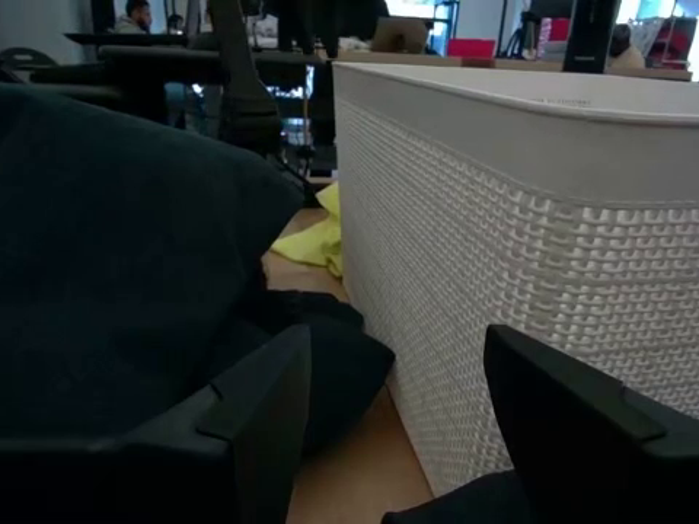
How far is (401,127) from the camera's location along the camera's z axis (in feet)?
0.793

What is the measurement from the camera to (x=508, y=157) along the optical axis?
5.84 inches

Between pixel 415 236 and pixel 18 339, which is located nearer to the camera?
pixel 18 339

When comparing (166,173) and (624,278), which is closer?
(624,278)

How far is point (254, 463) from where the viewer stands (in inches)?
2.61

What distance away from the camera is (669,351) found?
0.163 m

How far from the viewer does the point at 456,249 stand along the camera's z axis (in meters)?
0.198

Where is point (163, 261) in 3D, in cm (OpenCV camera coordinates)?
(-9.8, 0.0, 25.0)

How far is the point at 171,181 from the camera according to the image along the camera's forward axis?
0.280 m

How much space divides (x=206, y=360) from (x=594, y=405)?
21.2cm

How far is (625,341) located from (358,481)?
0.609 ft

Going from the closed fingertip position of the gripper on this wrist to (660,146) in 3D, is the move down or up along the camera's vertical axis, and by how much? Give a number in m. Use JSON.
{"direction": "up", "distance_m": 0.050}

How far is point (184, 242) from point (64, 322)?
79 mm

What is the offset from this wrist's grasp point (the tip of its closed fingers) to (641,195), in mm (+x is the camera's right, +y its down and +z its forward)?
(70, -37, 21)

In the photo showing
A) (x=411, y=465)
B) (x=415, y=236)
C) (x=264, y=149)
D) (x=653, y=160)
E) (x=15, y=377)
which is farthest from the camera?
(x=264, y=149)

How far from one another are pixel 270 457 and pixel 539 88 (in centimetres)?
49.5

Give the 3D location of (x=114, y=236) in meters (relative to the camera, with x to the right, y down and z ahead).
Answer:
(-0.119, -0.013, 0.239)

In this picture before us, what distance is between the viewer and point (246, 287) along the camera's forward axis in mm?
298

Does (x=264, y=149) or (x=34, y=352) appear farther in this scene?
(x=264, y=149)

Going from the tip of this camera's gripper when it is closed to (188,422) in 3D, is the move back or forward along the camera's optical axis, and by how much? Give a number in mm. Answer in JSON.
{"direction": "back", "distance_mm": 46}

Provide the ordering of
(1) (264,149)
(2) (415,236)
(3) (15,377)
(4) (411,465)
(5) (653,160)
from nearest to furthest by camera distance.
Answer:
(5) (653,160) < (3) (15,377) < (2) (415,236) < (4) (411,465) < (1) (264,149)

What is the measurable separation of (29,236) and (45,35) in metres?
4.405

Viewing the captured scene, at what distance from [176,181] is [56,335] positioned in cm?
12.1

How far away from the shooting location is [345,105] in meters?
0.359

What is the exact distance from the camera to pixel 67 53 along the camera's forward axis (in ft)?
12.078

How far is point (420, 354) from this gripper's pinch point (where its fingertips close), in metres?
0.156

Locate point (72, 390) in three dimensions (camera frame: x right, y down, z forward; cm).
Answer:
(-10.8, 5.0, 18.3)
